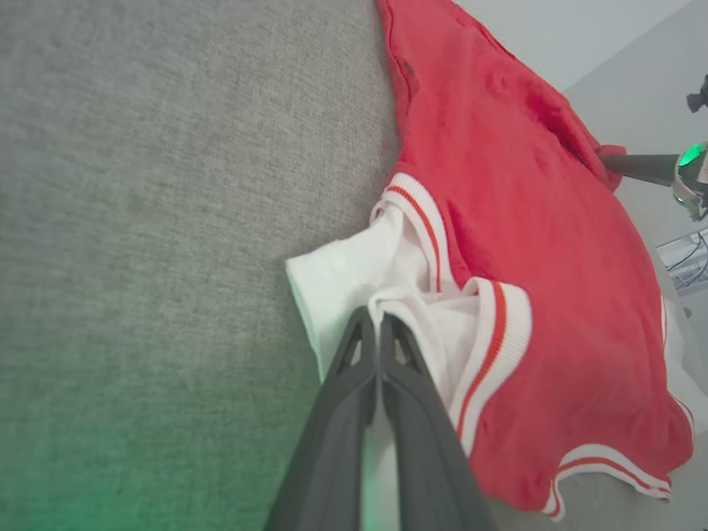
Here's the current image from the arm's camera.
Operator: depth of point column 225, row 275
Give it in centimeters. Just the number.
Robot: 10.5
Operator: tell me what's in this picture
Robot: a red garment with white parts and striped trim lies on a grey surface, with dark gripper fingers pinching the white fabric and another gripper-like part with a green light at the right.
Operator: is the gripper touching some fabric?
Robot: yes, it's pinching some of the fabric between its fingers.
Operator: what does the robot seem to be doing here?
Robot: it looks like it's handling a piece of clothing, maybe to fold or straighten it.
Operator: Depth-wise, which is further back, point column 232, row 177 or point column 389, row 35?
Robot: point column 389, row 35
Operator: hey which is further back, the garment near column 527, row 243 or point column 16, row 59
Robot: garment near column 527, row 243
